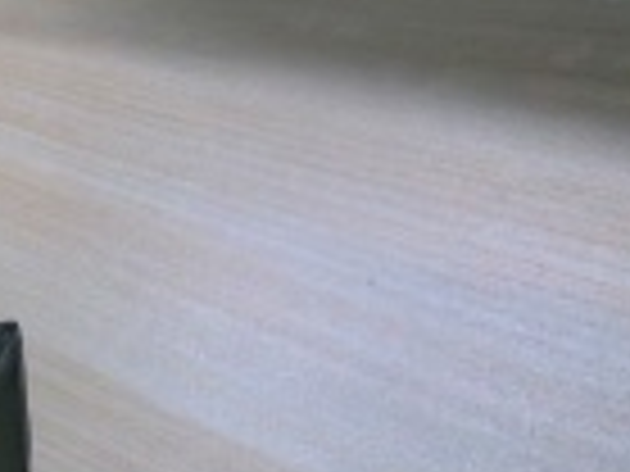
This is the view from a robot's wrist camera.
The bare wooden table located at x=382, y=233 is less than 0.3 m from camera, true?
Yep.
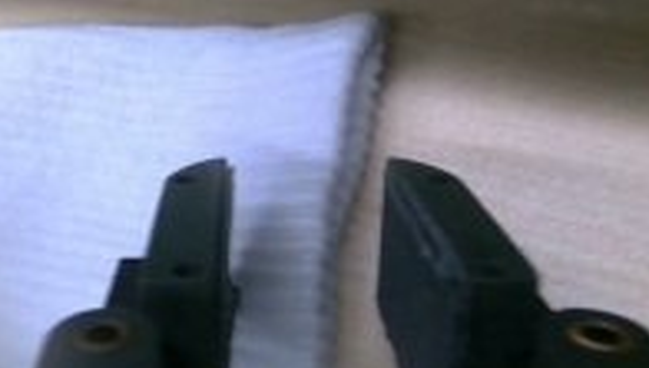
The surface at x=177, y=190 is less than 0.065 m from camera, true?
Nope.
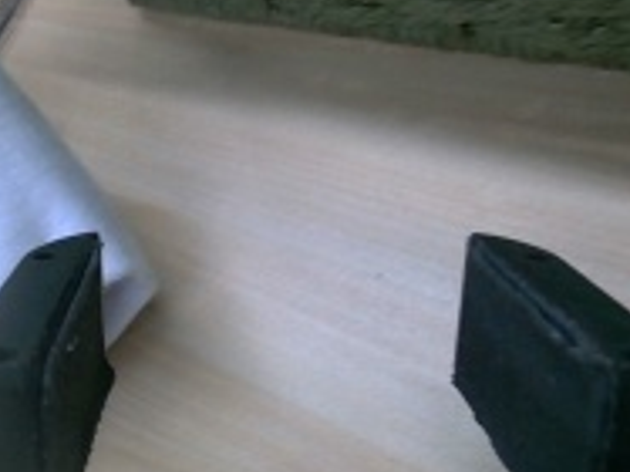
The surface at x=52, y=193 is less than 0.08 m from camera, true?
Nope.
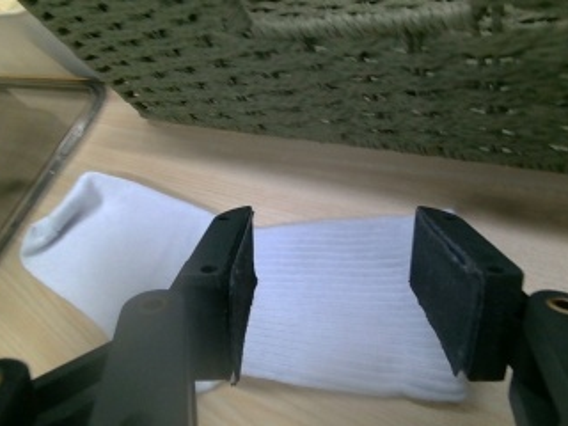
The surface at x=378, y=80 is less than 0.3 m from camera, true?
Yep.
